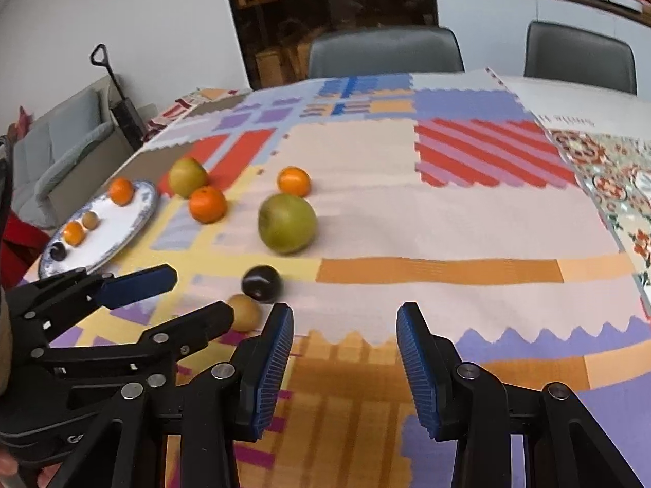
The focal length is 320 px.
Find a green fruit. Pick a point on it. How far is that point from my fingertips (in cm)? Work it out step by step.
Where the fingertips would meet: at (347, 314), depth ≈ 12.9 cm
Green fruit: at (287, 221), depth ≈ 23.9 cm
Forward = object depth - fingertip depth = 23.9 - 12.9 = 11.0 cm
Right of the fingertips ≈ -4.5 cm
Down from the fingertips ≈ -4.1 cm
Distance = √(forward² + right² + down²) = √(11.0² + (-4.5)² + (-4.1)²) = 12.6 cm
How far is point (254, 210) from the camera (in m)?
0.320
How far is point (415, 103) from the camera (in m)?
0.487
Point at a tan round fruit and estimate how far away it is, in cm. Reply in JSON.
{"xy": [247, 309], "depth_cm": 20.2}
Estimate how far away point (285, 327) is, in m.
0.103
